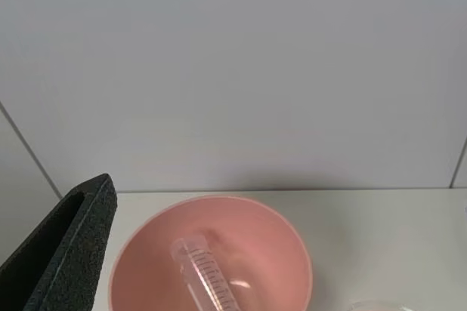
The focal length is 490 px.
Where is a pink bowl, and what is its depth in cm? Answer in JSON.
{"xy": [258, 247], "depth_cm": 41.4}
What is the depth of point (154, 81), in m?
0.387
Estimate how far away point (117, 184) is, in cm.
49.6
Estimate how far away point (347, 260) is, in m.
0.445
